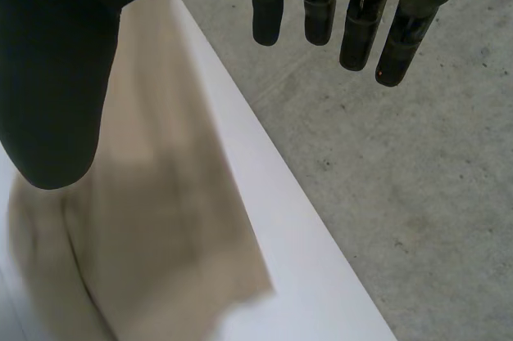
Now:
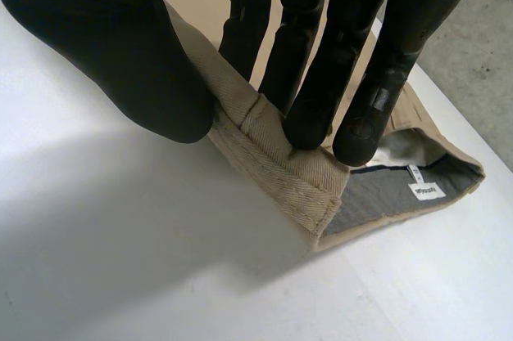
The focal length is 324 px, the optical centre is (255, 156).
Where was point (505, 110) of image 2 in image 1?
[339, 200]
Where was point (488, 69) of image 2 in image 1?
[328, 163]
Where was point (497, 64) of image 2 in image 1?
[334, 159]
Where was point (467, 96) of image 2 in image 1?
[313, 183]
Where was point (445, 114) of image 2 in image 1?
[289, 199]
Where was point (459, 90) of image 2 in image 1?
[307, 177]
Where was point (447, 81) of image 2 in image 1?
[299, 168]
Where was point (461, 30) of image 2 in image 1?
[310, 126]
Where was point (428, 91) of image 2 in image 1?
[278, 176]
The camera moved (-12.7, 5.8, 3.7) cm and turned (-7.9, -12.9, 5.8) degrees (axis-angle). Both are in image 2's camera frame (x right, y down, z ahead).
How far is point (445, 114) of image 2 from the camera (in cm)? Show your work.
In image 1: (289, 199)
Lens distortion: small
With the camera's turn undone = (289, 199) rotated by (7.9, 12.9, -5.8) degrees = (367, 147)
Disparity in x = 367 - 445 = -78 px
Pixels from centre = 367 - 255 = 112 px
Depth = (focal length × move right - pixels from centre × move ahead) / disparity = (324 × (-12.7) - 112 × 3.7) / (-78) = (-4114.8 - 414.4) / (-78) = -4529.2 / (-78) = 58.1 cm
